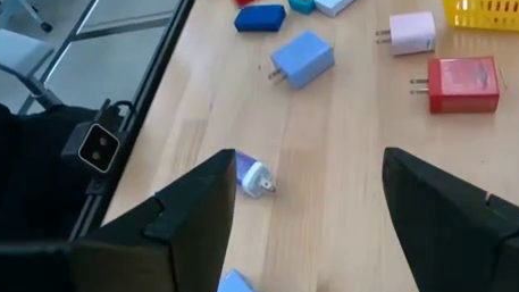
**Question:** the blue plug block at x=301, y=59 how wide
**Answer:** 2.2 inches

